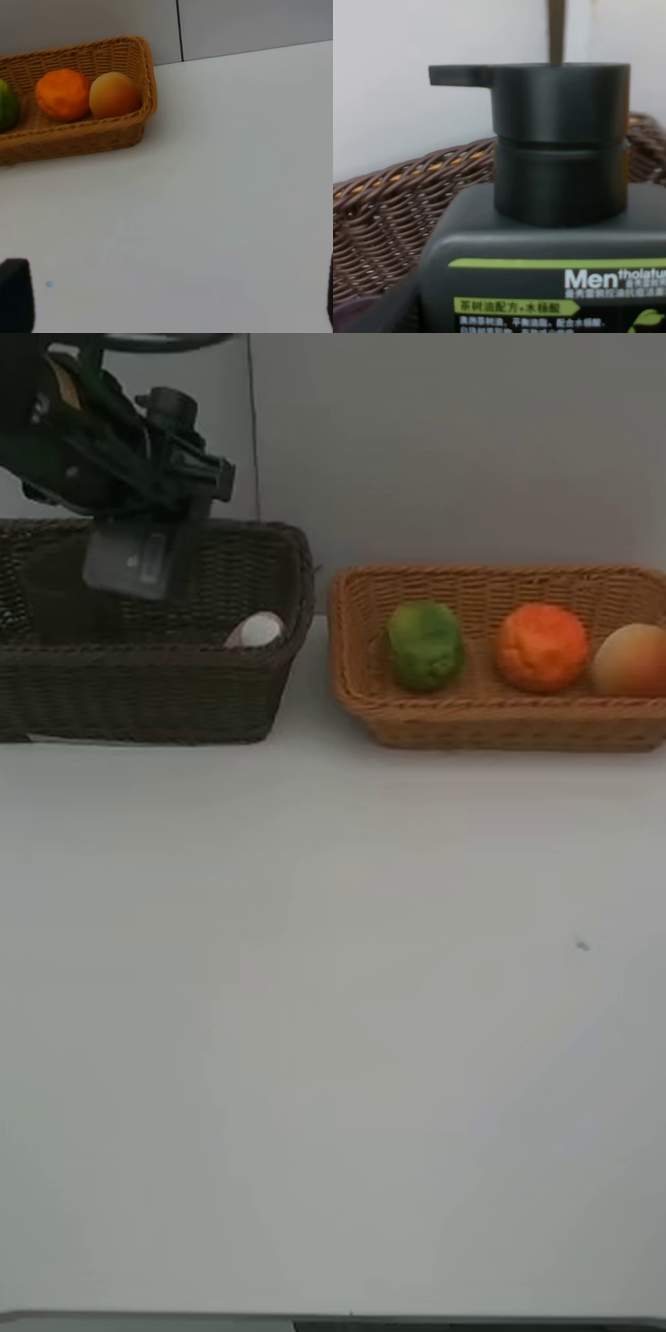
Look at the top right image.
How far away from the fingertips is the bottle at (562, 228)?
approx 0.032 metres
